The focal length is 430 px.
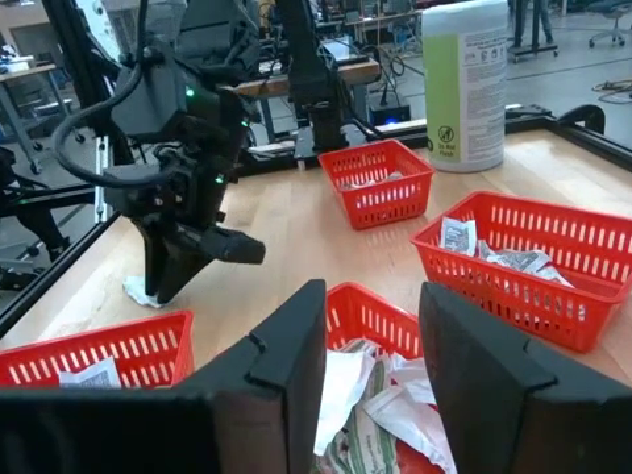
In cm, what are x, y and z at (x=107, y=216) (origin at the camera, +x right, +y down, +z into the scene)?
(-30.9, -3.0, 64.7)

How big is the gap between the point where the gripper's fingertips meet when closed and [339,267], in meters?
0.33

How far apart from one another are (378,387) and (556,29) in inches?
207.35

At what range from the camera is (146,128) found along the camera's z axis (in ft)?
1.09

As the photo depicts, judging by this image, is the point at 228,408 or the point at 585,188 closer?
the point at 228,408

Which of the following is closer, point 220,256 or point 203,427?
point 203,427

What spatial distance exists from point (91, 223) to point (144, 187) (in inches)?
16.87

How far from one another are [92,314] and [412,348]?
334mm

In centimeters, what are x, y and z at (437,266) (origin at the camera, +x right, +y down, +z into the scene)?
(10.1, 2.5, 35.1)

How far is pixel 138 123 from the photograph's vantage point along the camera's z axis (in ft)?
1.10

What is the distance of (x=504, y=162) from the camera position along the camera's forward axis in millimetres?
604

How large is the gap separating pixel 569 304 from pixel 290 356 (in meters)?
0.27

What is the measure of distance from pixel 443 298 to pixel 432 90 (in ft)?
1.76

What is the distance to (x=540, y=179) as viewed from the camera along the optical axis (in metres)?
0.53

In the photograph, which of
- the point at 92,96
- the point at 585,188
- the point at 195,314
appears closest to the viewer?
the point at 195,314

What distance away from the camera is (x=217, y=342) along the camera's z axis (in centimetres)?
36.5

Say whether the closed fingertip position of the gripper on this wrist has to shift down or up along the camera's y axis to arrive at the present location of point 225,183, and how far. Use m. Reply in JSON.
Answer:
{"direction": "up", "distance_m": 0.067}

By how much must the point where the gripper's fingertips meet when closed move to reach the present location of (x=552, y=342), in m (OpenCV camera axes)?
(0.154, 0.057, 0.189)

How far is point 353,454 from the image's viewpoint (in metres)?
0.24

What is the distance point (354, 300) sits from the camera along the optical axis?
304 mm

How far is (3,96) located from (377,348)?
3.96m

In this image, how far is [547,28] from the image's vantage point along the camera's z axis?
3.86 m

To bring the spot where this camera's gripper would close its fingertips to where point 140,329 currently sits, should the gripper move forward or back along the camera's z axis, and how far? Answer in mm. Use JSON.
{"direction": "forward", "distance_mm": 202}

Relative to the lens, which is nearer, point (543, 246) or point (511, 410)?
point (511, 410)

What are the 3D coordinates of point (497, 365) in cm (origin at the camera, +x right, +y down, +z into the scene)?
(2.8, 2.0, 6.6)

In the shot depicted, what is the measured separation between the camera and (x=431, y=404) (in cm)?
25.9

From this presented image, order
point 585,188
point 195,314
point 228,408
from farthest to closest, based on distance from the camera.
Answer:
point 585,188
point 195,314
point 228,408
